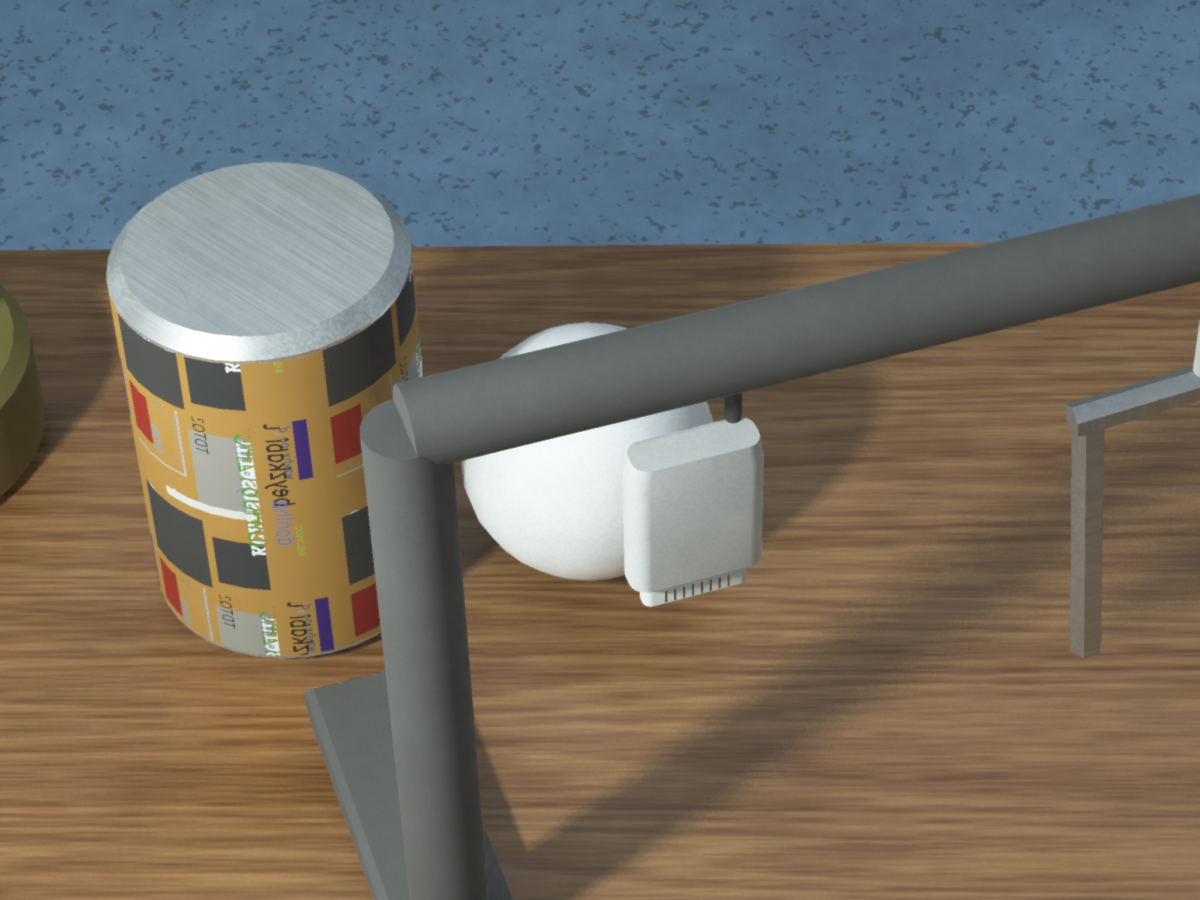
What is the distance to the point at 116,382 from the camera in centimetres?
89.8

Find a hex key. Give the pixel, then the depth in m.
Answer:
[1090,486], 0.711 m

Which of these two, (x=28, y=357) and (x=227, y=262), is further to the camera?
(x=28, y=357)

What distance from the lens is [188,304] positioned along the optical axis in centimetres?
75.2

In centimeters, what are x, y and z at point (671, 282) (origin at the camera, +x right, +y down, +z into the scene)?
(2.1, -4.9, 92.4)

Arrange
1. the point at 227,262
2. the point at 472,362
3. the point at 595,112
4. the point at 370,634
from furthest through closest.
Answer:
the point at 595,112, the point at 472,362, the point at 370,634, the point at 227,262

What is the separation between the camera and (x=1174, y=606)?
2.703 ft

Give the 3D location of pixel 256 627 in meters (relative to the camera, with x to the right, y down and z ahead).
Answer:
(-0.087, 0.045, 0.806)

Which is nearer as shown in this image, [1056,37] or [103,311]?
[103,311]

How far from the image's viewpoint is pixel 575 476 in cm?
79.1

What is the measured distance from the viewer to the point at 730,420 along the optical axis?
66.3cm

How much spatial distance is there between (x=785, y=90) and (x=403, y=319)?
4.485 ft

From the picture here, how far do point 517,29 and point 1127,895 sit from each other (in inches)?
58.09

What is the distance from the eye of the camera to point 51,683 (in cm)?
81.4

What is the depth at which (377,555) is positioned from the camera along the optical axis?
25.80 inches

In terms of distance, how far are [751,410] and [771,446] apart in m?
0.016

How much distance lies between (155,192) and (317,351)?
1.326 metres

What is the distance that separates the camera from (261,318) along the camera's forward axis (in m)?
0.748

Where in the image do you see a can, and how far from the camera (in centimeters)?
[263, 395], 75.1 centimeters
